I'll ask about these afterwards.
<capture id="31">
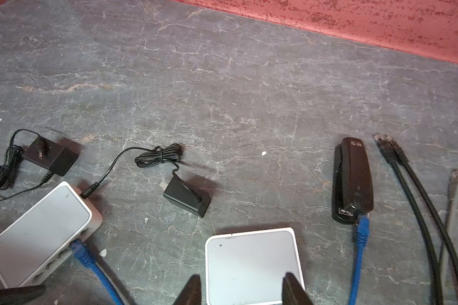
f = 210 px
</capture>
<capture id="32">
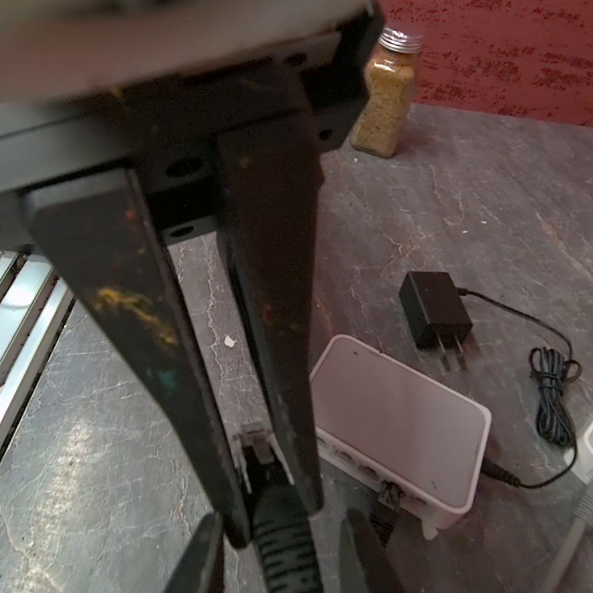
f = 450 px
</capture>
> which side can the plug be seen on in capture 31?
Left
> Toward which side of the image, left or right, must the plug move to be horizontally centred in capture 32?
Left
